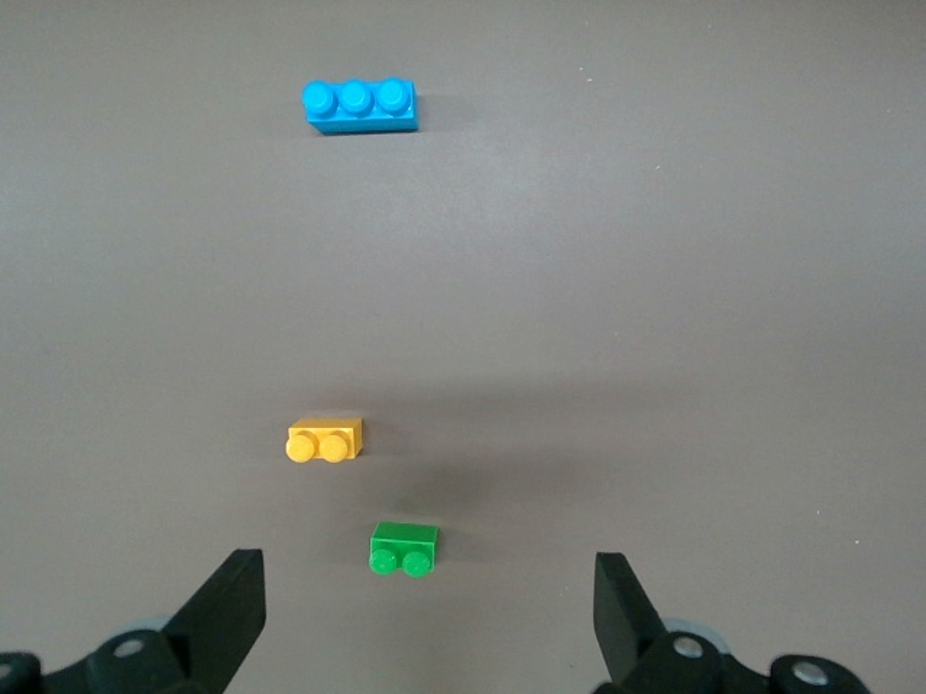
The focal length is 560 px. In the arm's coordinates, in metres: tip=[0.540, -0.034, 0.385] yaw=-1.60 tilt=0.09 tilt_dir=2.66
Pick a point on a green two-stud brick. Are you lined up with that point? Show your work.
Green two-stud brick: at (404, 550)
Going straight down, the gripper lands at: (473, 348)
Gap right in the image ~ -0.068 m
Gap up in the image ~ -0.187 m
Image right, in the arm's axes = (cos(yaw), sin(yaw)) = (cos(-1.60), sin(-1.60)) = (-0.029, -1.000)
Image up, in the arm's axes = (-sin(yaw), cos(yaw)) = (1.000, -0.029)
Move = gap right * image right + gap up * image up = -0.068 * (-0.029, -1.000) + (-0.187) * (1.000, -0.029) = (-0.185, 0.073) m
New position = tip + move = (0.540, -0.034) + (-0.185, 0.073) = (0.355, 0.039) m
Distance to move = sqrt((-0.185)**2 + 0.073**2) = 0.199 m
Lined up (within 0.02 m)? 0.199 >= 0.02, so no
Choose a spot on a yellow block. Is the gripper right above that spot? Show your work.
Yellow block: at (326, 438)
Going straight down, the gripper lands at: (473, 348)
Gap right in the image ~ -0.134 m
Gap up in the image ~ -0.073 m
Image right, in the arm's axes = (cos(yaw), sin(yaw)) = (cos(-1.60), sin(-1.60)) = (-0.029, -1.000)
Image up, in the arm's axes = (-sin(yaw), cos(yaw)) = (1.000, -0.029)
Move = gap right * image right + gap up * image up = -0.134 * (-0.029, -1.000) + (-0.073) * (1.000, -0.029) = (-0.069, 0.136) m
New position = tip + move = (0.540, -0.034) + (-0.069, 0.136) = (0.471, 0.102) m
Distance to move = sqrt((-0.069)**2 + 0.136**2) = 0.153 m
Lined up (within 0.02 m)? 0.153 >= 0.02, so no
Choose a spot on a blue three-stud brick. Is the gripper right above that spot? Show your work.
Blue three-stud brick: at (362, 104)
Going straight down, the gripper lands at: (473, 348)
Gap right in the image ~ -0.087 m
Gap up in the image ~ 0.219 m
Image right, in the arm's axes = (cos(yaw), sin(yaw)) = (cos(-1.60), sin(-1.60)) = (-0.029, -1.000)
Image up, in the arm's axes = (-sin(yaw), cos(yaw)) = (1.000, -0.029)
Move = gap right * image right + gap up * image up = -0.087 * (-0.029, -1.000) + 0.219 * (1.000, -0.029) = (0.222, 0.081) m
New position = tip + move = (0.540, -0.034) + (0.222, 0.081) = (0.762, 0.047) m
Distance to move = sqrt(0.222**2 + 0.081**2) = 0.236 m
Lined up (within 0.02 m)? 0.236 >= 0.02, so no
